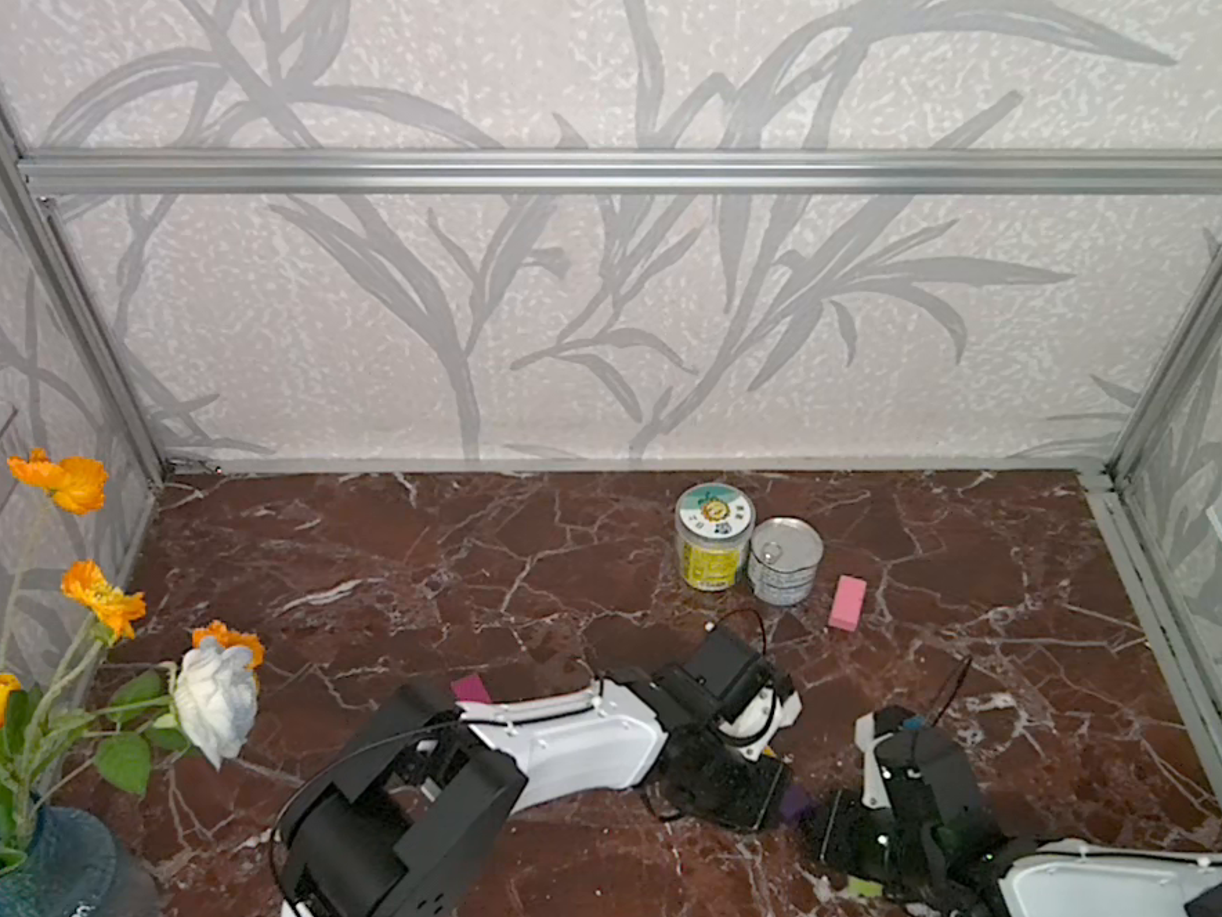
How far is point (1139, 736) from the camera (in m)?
1.00
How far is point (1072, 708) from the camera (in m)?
1.02
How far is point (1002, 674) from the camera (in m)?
1.05
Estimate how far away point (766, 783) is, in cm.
84.8
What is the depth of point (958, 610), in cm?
110.6
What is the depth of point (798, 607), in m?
1.10
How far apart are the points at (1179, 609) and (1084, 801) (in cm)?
33.3
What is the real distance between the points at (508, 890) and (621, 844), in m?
0.11
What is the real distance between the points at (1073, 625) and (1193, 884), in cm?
61.5
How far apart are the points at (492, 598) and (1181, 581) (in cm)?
79.2
